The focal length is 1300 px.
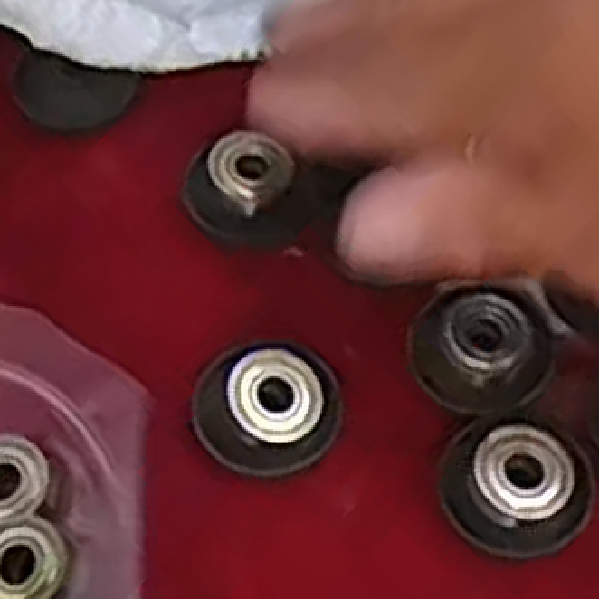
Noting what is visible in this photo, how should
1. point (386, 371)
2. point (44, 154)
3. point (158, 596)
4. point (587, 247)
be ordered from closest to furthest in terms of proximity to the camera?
1. point (587, 247)
2. point (158, 596)
3. point (386, 371)
4. point (44, 154)

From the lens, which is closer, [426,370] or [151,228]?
[426,370]

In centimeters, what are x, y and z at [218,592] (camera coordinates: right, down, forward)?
(-1.7, 6.3, 27.4)

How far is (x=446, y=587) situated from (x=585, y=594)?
0.096ft

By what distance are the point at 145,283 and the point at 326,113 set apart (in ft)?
0.225

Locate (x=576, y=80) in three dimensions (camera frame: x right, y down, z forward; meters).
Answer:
(0.049, -0.039, 0.237)

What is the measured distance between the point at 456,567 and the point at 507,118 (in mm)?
96

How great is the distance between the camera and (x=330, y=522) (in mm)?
282

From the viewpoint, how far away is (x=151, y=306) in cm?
31.8

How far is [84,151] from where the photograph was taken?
1.109 ft

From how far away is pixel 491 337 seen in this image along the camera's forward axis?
0.294 meters

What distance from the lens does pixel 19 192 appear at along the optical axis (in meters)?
0.334

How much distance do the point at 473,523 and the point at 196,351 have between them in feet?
0.261

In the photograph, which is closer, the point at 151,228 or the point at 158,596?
the point at 158,596

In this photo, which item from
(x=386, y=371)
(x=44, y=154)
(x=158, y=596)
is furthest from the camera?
(x=44, y=154)

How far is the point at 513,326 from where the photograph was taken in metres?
0.295

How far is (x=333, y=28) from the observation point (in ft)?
0.948

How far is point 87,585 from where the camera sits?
265 mm

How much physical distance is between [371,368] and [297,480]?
0.034 metres

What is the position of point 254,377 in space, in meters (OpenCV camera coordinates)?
(-0.010, 0.017, 0.286)

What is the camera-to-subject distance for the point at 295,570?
277mm

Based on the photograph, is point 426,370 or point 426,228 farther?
point 426,370

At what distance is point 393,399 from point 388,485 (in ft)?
0.071
